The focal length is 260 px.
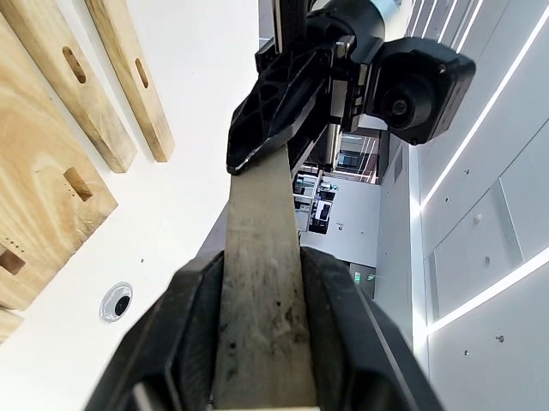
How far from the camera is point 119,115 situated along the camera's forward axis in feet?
0.982

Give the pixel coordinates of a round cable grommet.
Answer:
(116, 302)

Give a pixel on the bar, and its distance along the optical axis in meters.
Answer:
(264, 223), 0.101 meters

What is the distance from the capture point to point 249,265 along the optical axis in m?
0.089

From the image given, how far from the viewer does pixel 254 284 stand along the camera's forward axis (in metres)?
0.084

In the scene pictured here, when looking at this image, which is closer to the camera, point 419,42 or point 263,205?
point 263,205

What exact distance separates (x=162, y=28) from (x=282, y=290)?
1.328ft

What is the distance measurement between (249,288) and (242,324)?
11 millimetres

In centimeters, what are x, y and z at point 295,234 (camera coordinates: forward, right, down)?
(9.7, 1.0, 0.2)

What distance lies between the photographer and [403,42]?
154 mm

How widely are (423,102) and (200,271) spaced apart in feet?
0.527

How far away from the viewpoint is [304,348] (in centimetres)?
7.4

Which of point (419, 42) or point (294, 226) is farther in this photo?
point (419, 42)

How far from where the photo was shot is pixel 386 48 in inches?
6.15

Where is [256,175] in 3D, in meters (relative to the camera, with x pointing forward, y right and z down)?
(0.112, -0.006, -0.023)

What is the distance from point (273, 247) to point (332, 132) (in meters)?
0.122

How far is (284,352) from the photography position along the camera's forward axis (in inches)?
2.87

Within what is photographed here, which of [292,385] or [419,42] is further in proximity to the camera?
[419,42]

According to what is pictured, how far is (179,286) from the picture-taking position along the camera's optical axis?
71 mm
